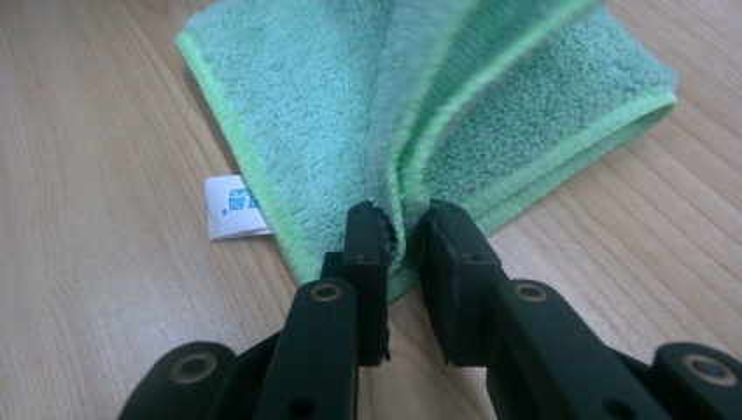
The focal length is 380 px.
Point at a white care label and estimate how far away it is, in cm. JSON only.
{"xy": [233, 209], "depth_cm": 12.3}
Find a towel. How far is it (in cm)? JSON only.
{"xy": [473, 135], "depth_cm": 9.8}
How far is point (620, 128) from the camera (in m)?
0.095
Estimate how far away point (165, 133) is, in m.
0.143
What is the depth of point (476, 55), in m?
0.098
